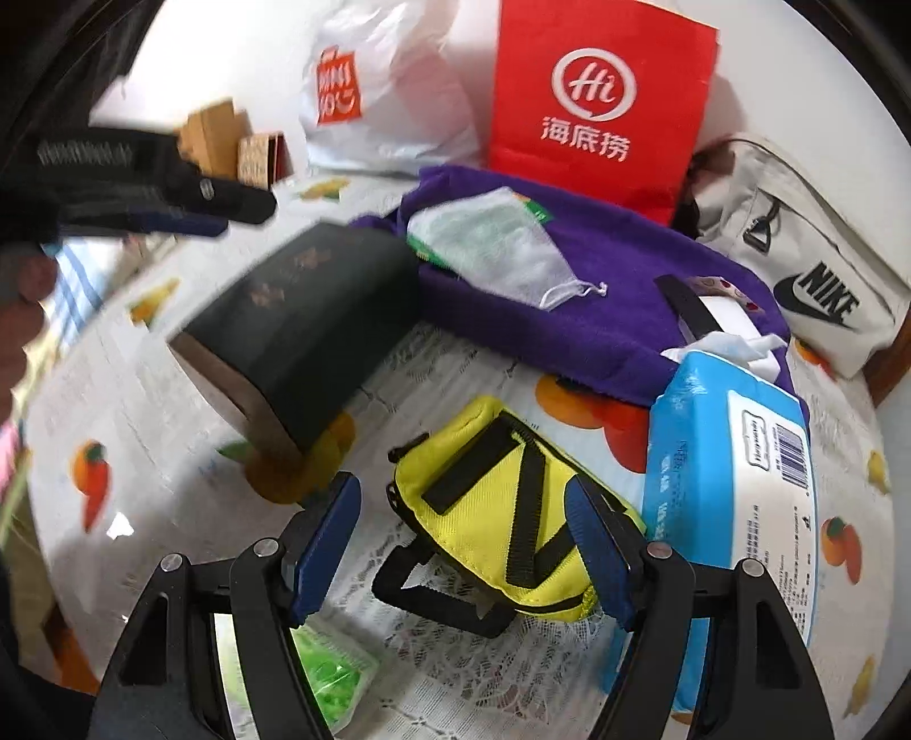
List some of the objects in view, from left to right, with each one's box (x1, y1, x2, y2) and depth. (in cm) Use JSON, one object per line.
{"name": "black box", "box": [171, 223, 420, 463], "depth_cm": 12.3}
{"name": "purple cloth", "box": [352, 166, 790, 407], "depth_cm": 16.9}
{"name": "yellow pouch", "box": [374, 397, 645, 636], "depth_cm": 13.4}

